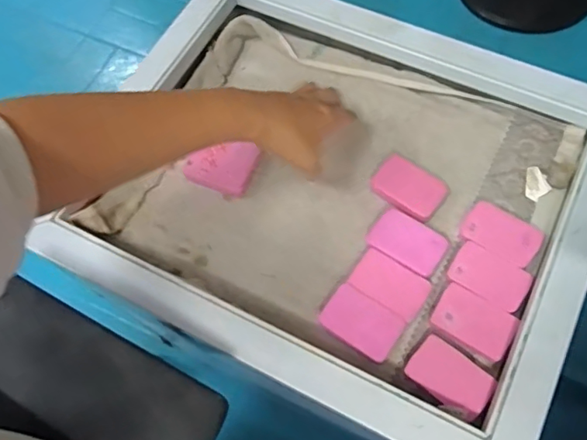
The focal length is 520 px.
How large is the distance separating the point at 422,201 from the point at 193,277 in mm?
240

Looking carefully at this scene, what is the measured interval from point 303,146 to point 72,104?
18.2 centimetres

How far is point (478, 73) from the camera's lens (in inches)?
22.22

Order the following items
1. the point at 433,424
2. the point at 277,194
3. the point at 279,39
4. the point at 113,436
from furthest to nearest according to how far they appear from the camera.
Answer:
1. the point at 279,39
2. the point at 277,194
3. the point at 433,424
4. the point at 113,436

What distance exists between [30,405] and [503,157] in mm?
486

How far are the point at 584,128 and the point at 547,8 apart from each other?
3.243 feet

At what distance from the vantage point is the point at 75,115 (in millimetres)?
353

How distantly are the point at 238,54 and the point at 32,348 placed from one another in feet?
1.354

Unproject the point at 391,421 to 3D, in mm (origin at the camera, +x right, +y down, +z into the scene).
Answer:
(79, 163, 414)

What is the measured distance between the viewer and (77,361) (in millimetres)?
367

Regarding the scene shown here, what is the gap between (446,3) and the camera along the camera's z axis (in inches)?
55.56

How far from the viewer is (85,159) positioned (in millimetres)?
361

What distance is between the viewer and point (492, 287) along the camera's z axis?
478mm

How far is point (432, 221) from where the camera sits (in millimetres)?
524

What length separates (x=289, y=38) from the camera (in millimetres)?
635

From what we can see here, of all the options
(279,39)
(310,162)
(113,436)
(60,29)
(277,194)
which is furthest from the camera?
(60,29)

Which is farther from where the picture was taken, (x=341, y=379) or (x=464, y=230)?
(x=464, y=230)

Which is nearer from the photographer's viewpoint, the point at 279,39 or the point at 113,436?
the point at 113,436

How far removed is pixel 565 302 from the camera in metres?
0.435

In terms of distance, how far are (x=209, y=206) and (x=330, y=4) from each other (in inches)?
11.04

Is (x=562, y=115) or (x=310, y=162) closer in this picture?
(x=310, y=162)

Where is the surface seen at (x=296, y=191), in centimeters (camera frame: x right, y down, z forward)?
(0.4, -3.0, 55.4)

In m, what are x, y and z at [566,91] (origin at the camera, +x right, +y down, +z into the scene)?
(0.285, -0.135, 0.533)
